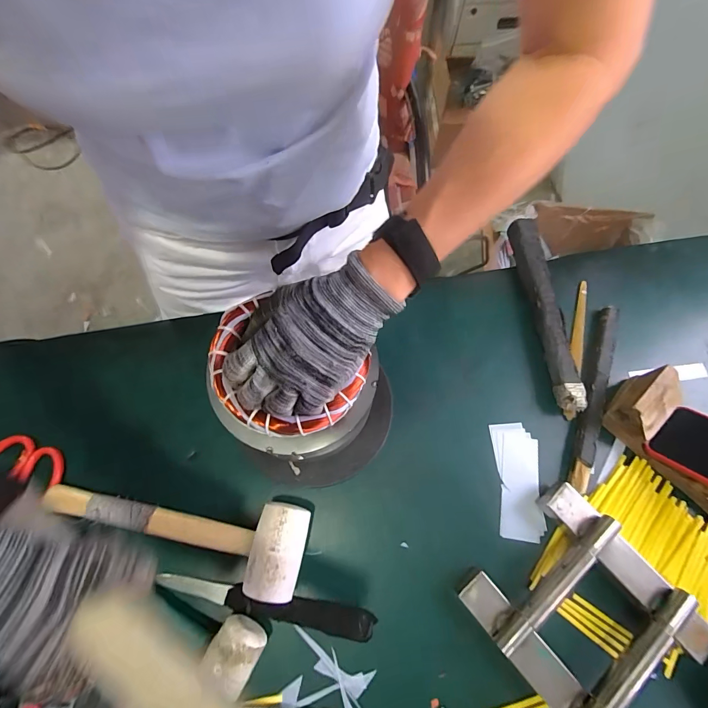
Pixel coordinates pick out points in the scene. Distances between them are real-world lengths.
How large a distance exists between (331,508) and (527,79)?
1.438 ft

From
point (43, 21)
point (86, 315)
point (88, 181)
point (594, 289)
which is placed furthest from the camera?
point (88, 181)

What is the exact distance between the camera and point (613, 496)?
1.438 ft

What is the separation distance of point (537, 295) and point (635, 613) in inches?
15.10

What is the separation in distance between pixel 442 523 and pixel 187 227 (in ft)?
1.421

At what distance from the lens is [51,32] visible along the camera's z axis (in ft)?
0.508

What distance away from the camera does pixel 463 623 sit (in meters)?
0.391

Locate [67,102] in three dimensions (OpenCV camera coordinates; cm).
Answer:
(-14.6, -12.8, 18.6)

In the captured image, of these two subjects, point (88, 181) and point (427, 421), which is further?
point (88, 181)

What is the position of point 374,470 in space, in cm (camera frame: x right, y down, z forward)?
(2.6, 14.7, 45.9)

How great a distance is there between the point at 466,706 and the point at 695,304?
603 millimetres

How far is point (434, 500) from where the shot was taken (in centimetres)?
44.2

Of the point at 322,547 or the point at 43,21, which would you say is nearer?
the point at 43,21

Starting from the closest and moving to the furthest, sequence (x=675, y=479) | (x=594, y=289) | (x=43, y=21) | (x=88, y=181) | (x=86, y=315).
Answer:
(x=43, y=21), (x=675, y=479), (x=594, y=289), (x=86, y=315), (x=88, y=181)

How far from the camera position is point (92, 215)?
53.36 inches

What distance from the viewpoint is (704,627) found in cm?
36.7

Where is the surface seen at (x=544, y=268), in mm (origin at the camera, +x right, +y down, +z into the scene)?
(272, -122, 519)

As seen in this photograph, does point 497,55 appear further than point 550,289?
Yes

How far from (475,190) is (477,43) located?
1439 millimetres

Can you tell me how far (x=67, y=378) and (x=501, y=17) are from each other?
5.347 ft

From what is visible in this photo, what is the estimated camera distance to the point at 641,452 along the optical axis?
1.473 ft

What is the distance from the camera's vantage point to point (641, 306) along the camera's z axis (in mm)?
541

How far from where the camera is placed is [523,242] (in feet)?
1.762
